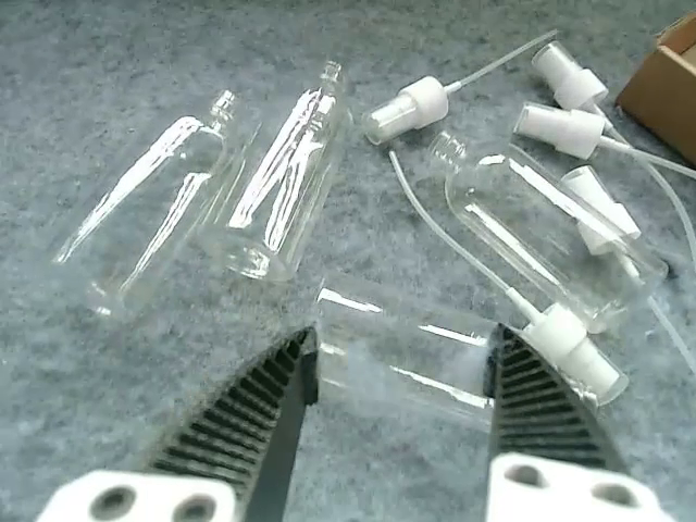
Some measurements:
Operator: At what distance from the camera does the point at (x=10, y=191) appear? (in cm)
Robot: Approximately 22.5 cm
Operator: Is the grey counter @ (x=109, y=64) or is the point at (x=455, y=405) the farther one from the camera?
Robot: The grey counter @ (x=109, y=64)
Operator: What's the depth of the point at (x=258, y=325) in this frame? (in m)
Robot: Approximately 0.208 m
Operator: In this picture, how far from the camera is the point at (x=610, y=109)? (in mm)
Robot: Approximately 285 mm
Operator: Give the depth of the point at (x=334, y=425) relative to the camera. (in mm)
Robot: Approximately 193 mm
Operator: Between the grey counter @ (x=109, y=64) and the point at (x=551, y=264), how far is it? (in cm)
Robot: Approximately 25.2 cm
